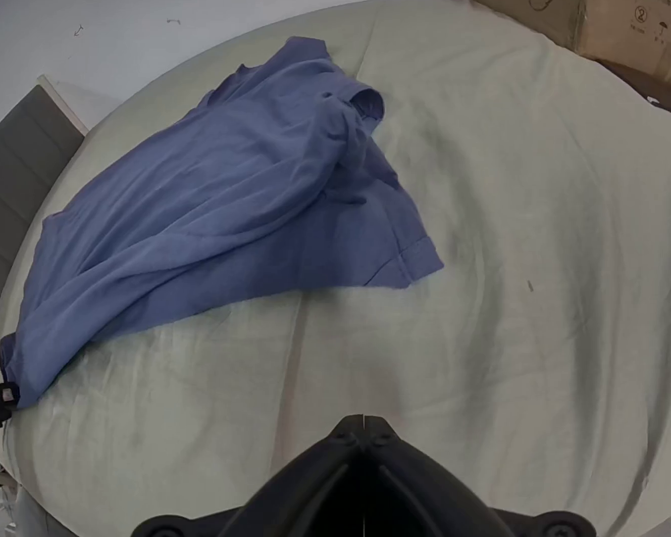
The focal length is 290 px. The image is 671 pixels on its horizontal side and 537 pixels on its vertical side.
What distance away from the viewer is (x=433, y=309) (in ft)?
0.496

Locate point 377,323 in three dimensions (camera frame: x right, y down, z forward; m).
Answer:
(0.023, 0.030, 0.155)

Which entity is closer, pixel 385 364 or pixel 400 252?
pixel 385 364

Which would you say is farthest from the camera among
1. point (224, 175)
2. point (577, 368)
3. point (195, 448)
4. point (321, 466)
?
point (224, 175)

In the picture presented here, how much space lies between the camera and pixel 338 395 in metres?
0.141

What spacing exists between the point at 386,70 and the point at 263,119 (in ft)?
0.540

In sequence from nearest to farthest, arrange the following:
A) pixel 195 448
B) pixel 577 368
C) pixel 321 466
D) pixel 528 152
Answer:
pixel 321 466 → pixel 577 368 → pixel 195 448 → pixel 528 152

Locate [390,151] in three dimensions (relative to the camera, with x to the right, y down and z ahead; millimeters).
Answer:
(43, -96, 220)

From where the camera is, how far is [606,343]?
11.2 centimetres

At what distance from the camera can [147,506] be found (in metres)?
0.128

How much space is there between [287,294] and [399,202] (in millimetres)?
94

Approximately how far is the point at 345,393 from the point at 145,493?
172 millimetres

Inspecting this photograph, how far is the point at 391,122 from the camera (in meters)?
0.241

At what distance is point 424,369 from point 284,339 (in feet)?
0.267

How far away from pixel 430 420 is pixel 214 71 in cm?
71.1

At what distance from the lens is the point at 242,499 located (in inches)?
4.80

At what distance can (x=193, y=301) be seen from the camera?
0.189 metres

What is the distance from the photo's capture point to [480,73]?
26.8 cm

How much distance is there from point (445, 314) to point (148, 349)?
0.212 meters

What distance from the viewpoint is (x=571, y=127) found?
0.652 ft

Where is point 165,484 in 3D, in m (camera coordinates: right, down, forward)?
(-0.119, 0.139, 0.134)

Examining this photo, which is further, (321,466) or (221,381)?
(221,381)

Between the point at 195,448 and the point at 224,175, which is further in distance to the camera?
the point at 224,175
